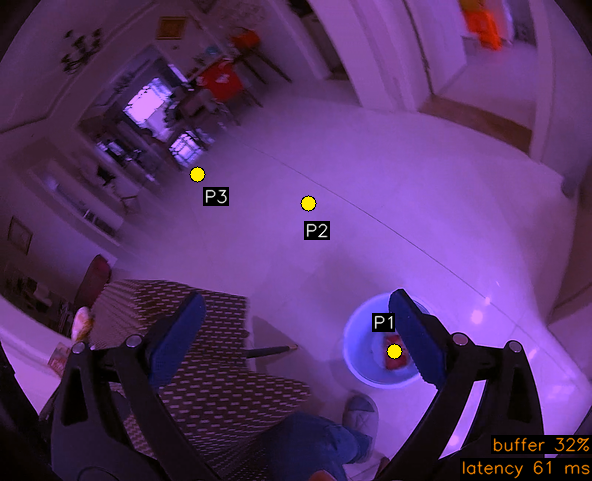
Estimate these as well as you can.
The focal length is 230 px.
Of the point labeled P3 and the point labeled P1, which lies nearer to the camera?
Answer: The point labeled P1.
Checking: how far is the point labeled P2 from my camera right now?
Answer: Approx. 4.3 ft.
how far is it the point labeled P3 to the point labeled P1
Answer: Approx. 8.8 ft.
